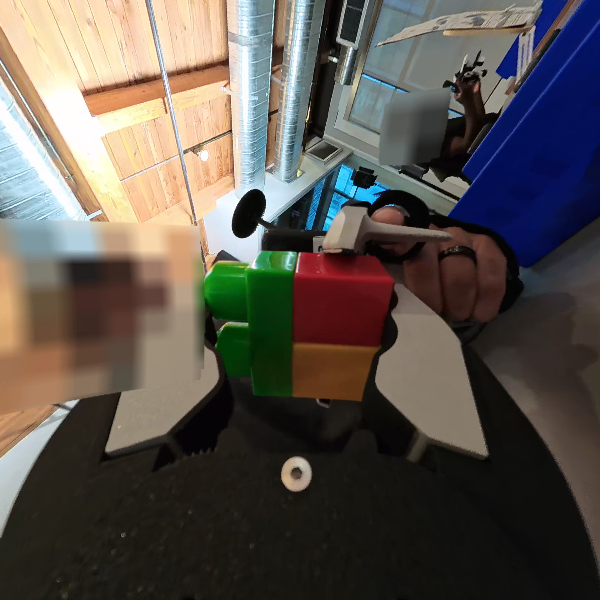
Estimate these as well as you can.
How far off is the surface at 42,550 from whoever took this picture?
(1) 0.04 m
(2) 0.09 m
(1)

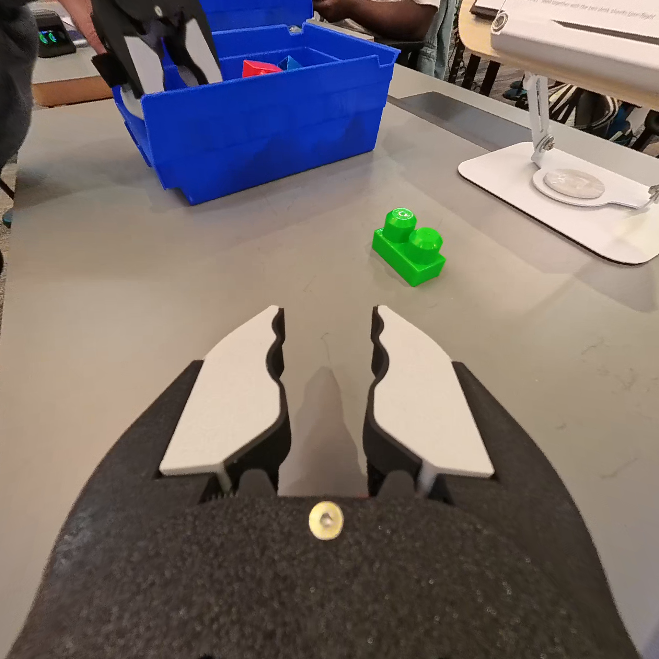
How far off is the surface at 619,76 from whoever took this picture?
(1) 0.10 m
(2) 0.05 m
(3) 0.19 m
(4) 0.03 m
(3)

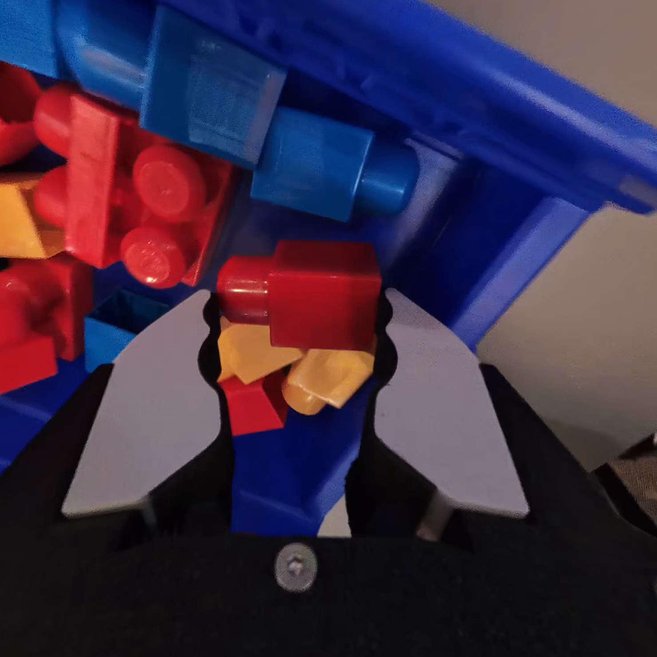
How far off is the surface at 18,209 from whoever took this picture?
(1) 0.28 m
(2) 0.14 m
(2)

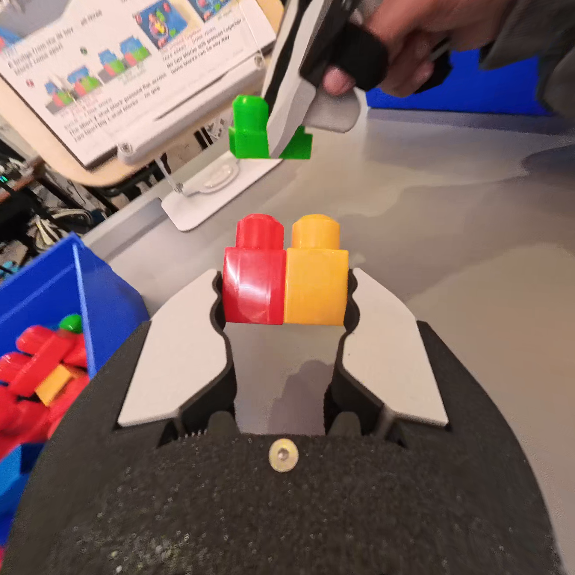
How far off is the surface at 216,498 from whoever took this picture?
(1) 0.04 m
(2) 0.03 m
(1)

